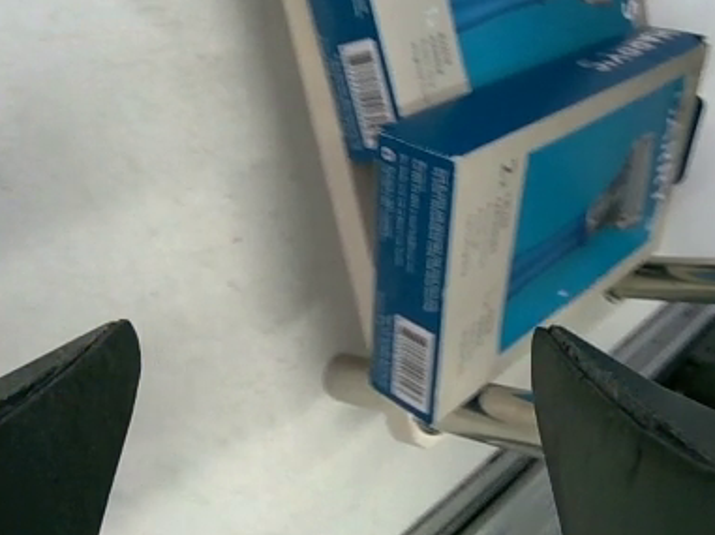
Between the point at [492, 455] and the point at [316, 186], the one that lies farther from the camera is the point at [492, 455].
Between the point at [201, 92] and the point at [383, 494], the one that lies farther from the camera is the point at [383, 494].
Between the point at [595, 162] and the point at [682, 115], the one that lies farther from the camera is the point at [682, 115].
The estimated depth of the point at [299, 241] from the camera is 354 mm.
